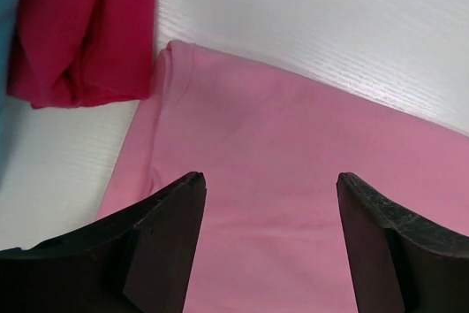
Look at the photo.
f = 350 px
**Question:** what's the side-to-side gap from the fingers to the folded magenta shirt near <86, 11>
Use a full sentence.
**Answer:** To line the gripper up with the folded magenta shirt near <86, 11>, it needs to move 8.9 cm to the left.

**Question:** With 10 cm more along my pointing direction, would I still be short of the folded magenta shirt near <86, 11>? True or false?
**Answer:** False.

